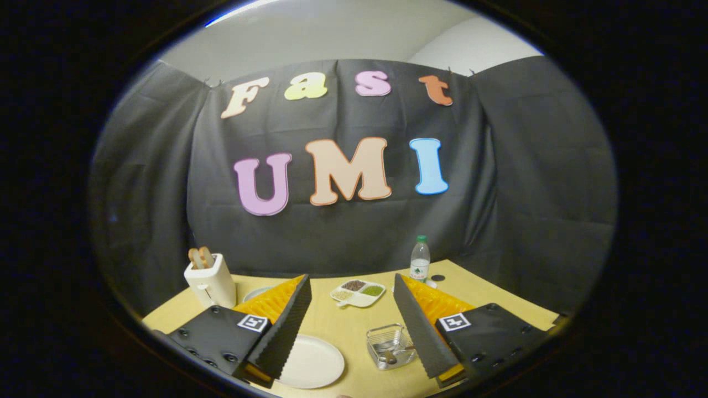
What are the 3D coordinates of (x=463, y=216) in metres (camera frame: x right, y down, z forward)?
(0.534, 0.057, 0.802)

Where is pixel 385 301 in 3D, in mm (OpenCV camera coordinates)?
(87, 337, 484)

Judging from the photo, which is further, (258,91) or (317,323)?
(258,91)

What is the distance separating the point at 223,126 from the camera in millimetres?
699

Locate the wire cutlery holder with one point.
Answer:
(390, 345)

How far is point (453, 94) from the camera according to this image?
0.783 meters

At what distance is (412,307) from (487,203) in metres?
1.001

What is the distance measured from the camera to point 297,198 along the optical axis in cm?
75.2

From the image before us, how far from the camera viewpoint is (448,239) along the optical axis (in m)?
0.798

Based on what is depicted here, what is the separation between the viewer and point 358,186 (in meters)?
0.770

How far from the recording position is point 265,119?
0.722 meters

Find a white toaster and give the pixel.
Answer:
[210,281]

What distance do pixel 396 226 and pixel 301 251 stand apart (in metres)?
0.447

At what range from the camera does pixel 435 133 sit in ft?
2.591

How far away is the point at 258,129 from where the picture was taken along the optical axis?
2.365 feet

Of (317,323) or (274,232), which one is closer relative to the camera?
(317,323)

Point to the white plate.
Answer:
[310, 362]

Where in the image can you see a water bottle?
(420, 258)

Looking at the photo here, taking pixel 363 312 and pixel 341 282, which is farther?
pixel 341 282

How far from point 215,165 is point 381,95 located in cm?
94.8

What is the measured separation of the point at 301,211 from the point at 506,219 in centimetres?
107.5
